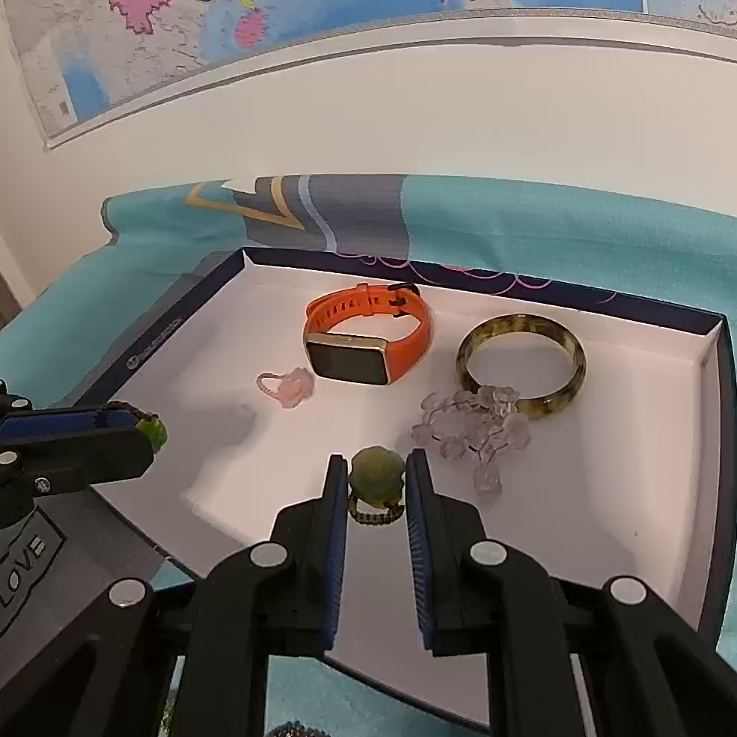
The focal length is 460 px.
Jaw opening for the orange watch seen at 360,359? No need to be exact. ~6 cm
